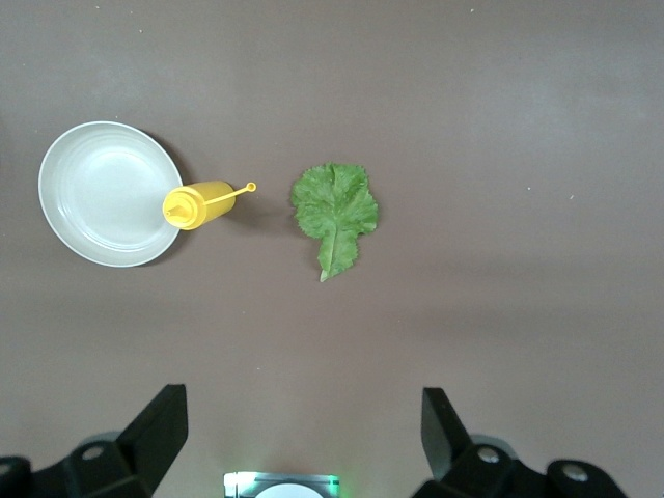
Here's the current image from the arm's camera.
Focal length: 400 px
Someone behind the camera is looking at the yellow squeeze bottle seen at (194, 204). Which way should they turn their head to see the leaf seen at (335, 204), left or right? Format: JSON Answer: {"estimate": "right"}
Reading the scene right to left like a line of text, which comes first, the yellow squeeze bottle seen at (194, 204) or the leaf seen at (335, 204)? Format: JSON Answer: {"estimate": "the leaf"}
